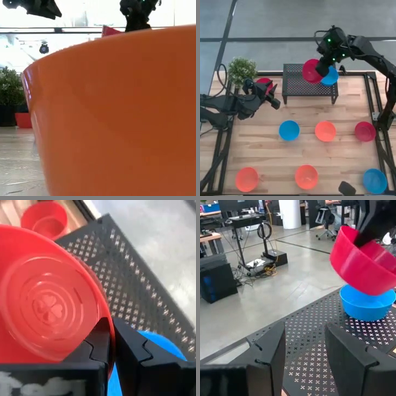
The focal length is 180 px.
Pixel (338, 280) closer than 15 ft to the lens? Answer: Yes
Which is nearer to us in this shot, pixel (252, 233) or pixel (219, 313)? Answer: Pixel (219, 313)
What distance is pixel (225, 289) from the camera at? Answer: Approx. 8 ft
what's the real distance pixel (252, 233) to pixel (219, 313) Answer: Approx. 12 ft
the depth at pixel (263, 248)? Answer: Approx. 14 ft
